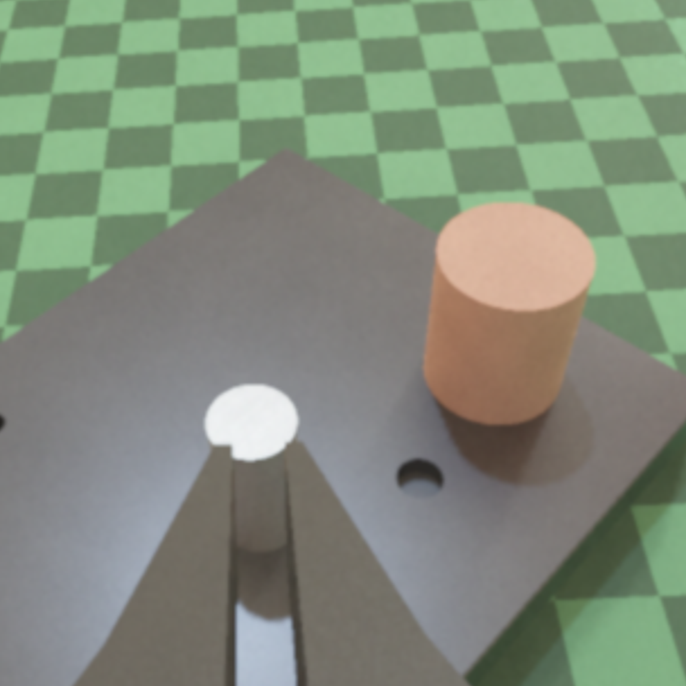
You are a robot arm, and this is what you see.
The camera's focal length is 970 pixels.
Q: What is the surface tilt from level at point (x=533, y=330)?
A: 90°
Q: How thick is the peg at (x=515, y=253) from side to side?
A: 0.032m
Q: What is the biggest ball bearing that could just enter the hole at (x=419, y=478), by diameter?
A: 0.010m
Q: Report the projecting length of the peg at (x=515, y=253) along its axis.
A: 0.038m
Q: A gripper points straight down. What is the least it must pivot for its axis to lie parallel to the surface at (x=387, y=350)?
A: 90°
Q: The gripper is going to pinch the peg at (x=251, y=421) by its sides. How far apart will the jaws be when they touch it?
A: 0.017m
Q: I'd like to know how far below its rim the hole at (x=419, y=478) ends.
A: 0.005m
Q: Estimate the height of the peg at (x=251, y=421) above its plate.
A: 0.034m
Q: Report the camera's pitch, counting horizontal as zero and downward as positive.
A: 49°
